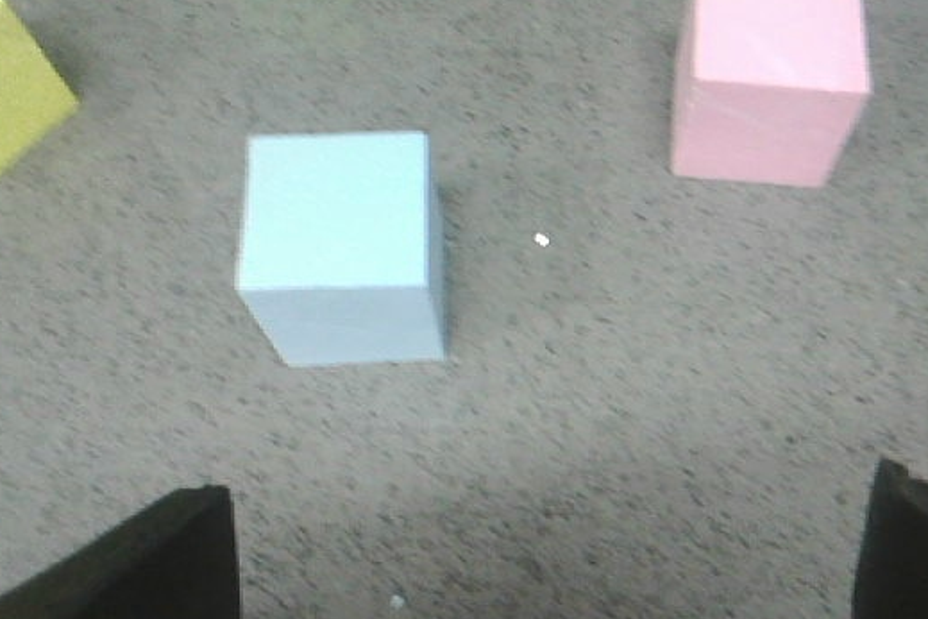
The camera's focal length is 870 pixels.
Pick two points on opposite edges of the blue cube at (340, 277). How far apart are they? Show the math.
Real size ≈ 8.2 cm
Opposite edges: (335, 135), (343, 362)
Size in pixels = sqrt((343 - 335)^2 + (362 - 135)^2) = 227 px
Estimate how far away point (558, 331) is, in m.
0.338
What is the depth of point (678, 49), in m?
0.398
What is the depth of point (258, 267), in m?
0.280
